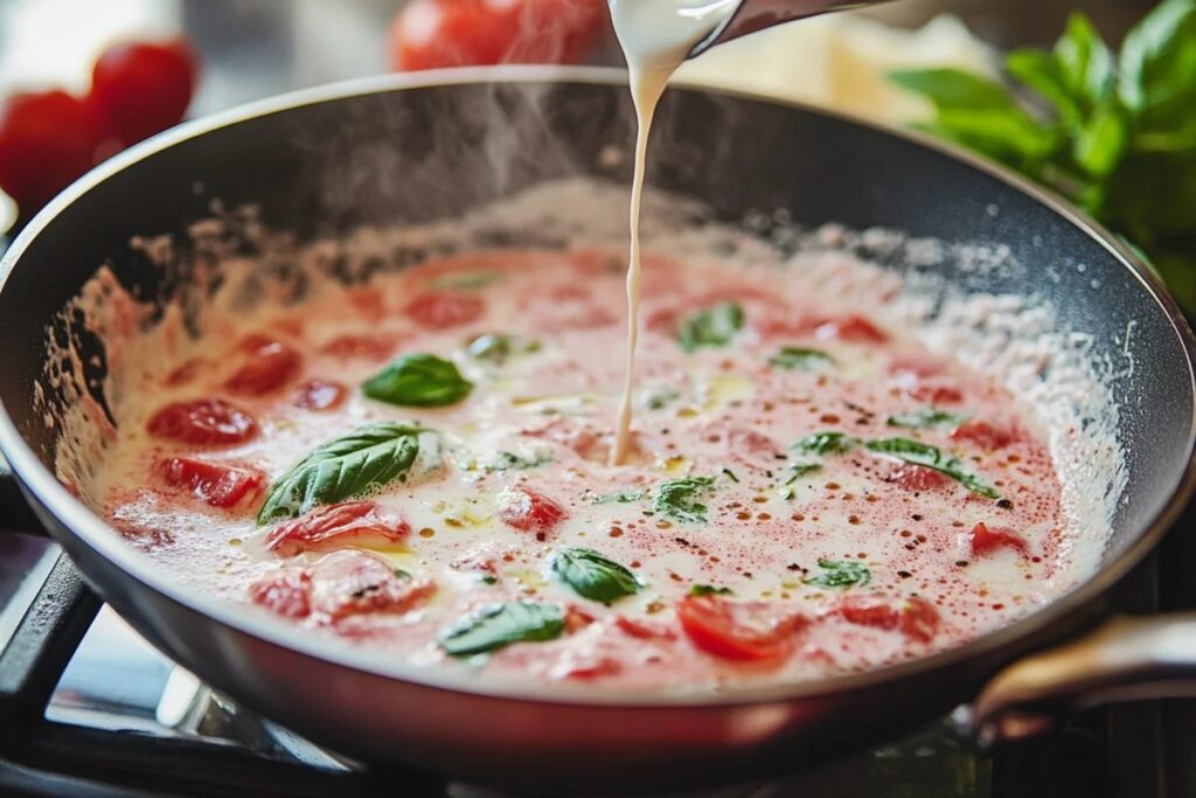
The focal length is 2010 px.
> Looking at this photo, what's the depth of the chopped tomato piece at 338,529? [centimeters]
The chopped tomato piece at 338,529 sits about 48.6 cm away.
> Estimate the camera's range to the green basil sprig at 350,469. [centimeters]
Maybe 50.7 cm.
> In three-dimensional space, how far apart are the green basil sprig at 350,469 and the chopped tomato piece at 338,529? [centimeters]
It's about 2.5 cm.
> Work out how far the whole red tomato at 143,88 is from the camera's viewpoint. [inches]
Somewhere near 26.5 in.
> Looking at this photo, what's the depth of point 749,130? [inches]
I'd say 24.5 in.
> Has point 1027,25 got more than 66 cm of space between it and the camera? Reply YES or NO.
YES
